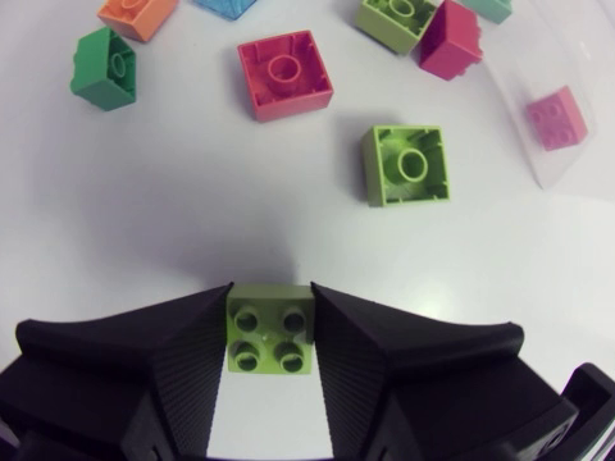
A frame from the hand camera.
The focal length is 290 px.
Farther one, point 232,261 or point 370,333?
point 232,261

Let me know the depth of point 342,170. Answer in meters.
0.128

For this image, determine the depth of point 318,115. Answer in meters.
0.125

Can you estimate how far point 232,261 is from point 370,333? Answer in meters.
0.085

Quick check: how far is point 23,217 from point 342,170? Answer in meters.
0.186

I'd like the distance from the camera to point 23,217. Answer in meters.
0.112

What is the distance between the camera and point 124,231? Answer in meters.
0.120

